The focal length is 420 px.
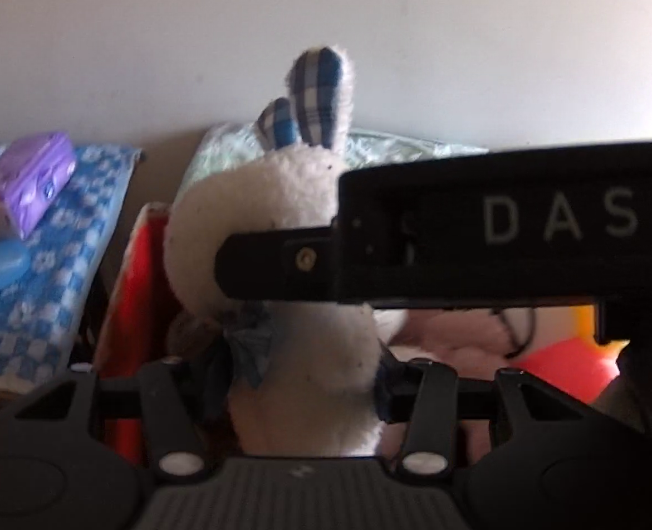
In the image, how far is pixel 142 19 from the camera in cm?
50.0

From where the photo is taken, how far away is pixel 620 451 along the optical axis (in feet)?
0.184

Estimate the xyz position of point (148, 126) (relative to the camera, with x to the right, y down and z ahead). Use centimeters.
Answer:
(-29.3, -22.9, 61.7)

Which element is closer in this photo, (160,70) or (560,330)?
(560,330)

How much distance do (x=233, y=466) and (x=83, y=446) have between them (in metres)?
0.027

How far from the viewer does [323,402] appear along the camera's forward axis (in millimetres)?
112

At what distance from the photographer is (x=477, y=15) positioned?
0.535m

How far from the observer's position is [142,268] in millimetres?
220

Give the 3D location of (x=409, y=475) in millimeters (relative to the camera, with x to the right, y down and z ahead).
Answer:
(14, 34, 61)

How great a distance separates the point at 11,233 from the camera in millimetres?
370

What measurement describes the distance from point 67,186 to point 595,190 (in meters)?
0.575

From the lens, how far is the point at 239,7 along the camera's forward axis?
51.0 cm

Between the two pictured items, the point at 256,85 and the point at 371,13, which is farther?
the point at 256,85

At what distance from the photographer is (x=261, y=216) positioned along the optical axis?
0.112m

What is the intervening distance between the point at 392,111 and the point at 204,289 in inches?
23.55

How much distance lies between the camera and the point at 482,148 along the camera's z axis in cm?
69.4

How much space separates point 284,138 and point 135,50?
1.791 feet

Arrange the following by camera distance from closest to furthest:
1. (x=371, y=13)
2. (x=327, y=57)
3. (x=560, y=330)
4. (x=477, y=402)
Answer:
(x=477, y=402) < (x=327, y=57) < (x=560, y=330) < (x=371, y=13)

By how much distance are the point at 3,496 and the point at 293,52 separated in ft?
2.074

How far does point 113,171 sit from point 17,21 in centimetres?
35.1

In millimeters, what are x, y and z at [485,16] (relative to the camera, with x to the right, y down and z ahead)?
(258, -387, 537)

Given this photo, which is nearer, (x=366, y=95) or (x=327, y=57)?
(x=327, y=57)

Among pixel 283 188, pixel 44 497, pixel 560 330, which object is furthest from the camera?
pixel 560 330
